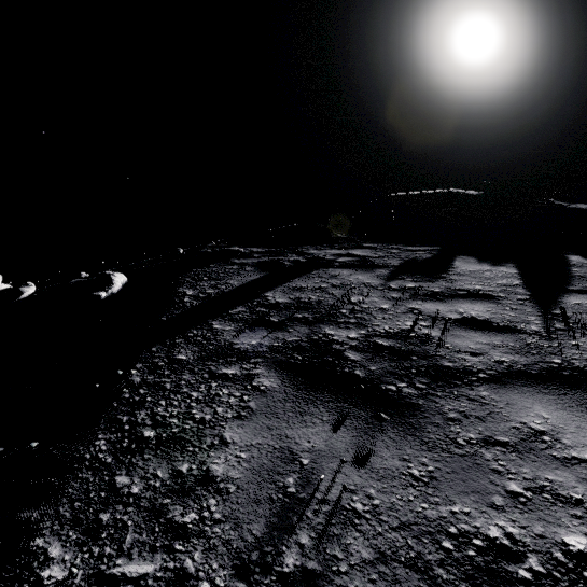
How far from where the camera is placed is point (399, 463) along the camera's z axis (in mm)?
1869

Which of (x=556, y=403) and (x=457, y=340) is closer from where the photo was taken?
(x=556, y=403)

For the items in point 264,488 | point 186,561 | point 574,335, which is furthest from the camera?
point 574,335

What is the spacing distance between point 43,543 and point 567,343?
400 centimetres

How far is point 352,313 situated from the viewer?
13.7ft

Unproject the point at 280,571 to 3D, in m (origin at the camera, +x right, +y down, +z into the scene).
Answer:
(-0.05, 1.08, 1.41)

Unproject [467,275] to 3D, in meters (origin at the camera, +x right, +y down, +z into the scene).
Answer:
(2.88, -0.30, 5.59)

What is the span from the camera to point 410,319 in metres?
3.92

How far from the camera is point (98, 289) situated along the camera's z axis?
5856 mm

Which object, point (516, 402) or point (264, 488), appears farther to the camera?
point (516, 402)

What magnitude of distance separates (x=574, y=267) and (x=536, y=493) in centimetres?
565

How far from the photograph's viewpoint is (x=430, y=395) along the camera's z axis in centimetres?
247

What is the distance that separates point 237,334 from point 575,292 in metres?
4.45

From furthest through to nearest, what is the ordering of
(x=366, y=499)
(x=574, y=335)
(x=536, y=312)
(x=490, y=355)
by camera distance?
(x=536, y=312), (x=574, y=335), (x=490, y=355), (x=366, y=499)

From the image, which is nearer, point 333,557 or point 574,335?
point 333,557

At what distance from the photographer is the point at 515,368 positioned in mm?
2752

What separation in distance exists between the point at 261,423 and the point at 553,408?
6.19 ft

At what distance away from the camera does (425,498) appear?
1646mm

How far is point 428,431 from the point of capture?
2.10 metres

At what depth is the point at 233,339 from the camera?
12.1 ft

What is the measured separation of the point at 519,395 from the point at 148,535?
7.79ft

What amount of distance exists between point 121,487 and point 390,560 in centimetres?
140

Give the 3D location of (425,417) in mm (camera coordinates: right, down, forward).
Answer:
(854, 792, 2235)
